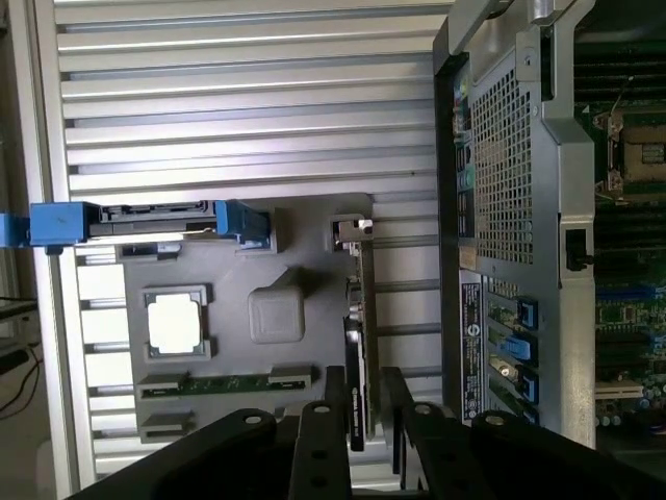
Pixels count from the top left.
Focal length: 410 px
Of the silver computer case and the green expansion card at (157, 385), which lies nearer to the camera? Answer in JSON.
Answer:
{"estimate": "silver computer case"}
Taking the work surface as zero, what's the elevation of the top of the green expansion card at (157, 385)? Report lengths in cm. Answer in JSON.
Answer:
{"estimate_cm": 3.6}
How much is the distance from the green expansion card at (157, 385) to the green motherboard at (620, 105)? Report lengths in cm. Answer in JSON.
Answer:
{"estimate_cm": 44.4}
